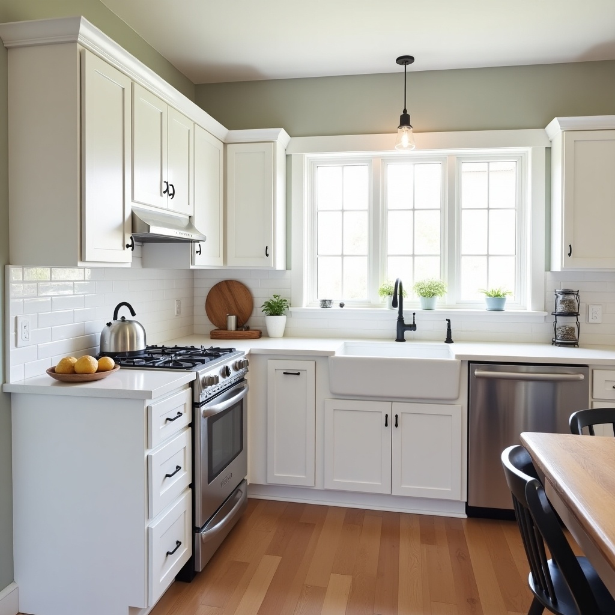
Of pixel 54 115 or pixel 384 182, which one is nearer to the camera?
pixel 54 115

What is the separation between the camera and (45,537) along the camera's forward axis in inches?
82.5

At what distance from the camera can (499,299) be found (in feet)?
11.5

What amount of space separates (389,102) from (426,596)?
303 cm

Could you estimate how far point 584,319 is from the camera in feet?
11.2

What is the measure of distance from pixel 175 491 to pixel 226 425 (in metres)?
0.56

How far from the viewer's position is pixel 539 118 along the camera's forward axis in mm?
3449

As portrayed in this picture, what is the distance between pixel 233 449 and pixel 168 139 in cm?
171

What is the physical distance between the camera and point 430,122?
356 centimetres

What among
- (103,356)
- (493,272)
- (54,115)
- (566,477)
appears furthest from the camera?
(493,272)

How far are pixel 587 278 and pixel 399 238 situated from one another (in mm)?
1274

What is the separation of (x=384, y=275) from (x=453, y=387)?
1.13 meters

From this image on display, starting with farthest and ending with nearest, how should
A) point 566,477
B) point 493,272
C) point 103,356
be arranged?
point 493,272, point 103,356, point 566,477

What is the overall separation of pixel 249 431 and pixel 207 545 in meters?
0.83

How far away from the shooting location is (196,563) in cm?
237

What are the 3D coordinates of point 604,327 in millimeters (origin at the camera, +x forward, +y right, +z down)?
(3381, 1952, 132)

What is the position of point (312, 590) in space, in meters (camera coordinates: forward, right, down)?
(2.29, 0.02, 1.26)

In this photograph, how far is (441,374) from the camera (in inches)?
114

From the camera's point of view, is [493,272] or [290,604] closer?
[290,604]

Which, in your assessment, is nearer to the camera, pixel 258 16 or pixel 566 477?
pixel 566 477

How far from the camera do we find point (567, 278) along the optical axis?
11.3 feet

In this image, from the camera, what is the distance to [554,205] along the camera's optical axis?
3.36 m

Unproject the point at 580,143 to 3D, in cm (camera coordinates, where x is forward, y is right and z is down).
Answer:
(315, 167, -101)
